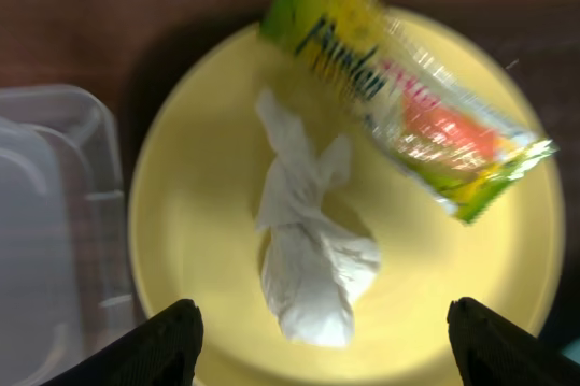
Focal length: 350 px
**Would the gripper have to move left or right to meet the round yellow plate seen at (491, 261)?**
My answer: right.

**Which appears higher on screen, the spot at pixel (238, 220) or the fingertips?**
The spot at pixel (238, 220) is higher in the picture.

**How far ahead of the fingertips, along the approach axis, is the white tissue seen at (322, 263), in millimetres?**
Estimated 58 millimetres.

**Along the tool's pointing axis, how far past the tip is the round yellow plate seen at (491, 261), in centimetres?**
Still 6.9 centimetres.

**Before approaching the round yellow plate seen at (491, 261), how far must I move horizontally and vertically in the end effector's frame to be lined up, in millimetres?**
Shift 83 millimetres right and 33 millimetres down.

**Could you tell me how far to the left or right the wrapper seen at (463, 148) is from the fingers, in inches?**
About 2.6 inches right, I think.

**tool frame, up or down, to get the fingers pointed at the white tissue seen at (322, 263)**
It's down.

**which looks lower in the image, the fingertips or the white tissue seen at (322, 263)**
The fingertips are lower in the image.

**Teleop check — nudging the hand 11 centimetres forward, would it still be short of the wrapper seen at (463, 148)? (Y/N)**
N

